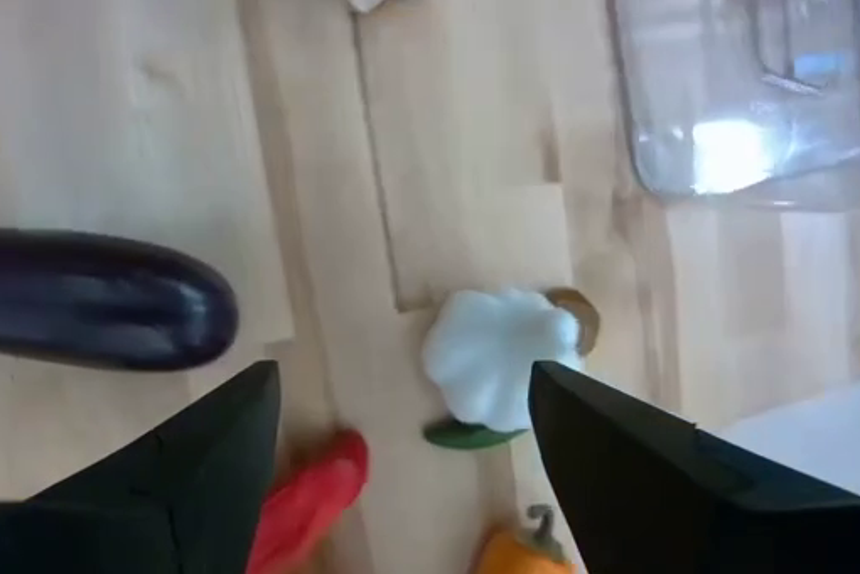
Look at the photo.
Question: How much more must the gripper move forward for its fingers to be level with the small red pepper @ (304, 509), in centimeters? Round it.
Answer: 6 cm

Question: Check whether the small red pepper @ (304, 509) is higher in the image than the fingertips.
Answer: no

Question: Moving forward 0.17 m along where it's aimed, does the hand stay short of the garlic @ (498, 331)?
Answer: no

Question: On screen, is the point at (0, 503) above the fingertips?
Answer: no

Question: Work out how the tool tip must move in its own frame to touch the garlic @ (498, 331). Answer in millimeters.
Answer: right by 38 mm / down by 28 mm / forward by 92 mm

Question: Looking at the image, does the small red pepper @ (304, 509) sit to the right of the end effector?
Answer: no

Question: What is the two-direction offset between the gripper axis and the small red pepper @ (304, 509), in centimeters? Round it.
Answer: left by 3 cm / down by 9 cm

